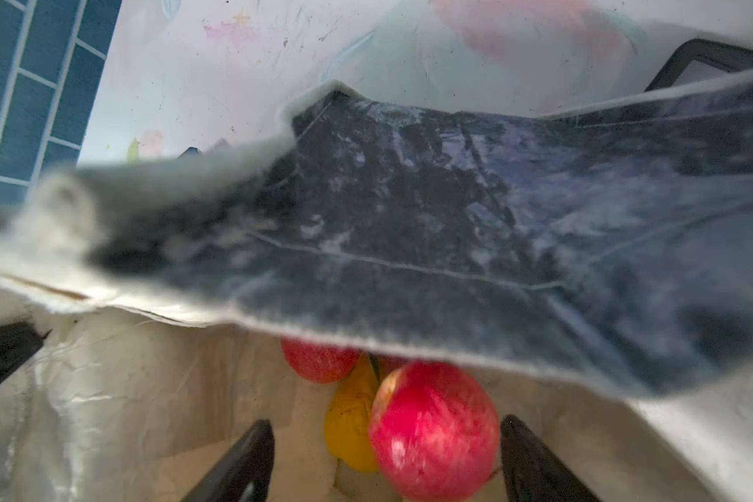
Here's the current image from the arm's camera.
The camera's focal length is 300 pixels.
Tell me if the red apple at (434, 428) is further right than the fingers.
Yes

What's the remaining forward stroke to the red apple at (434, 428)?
7 millimeters more.

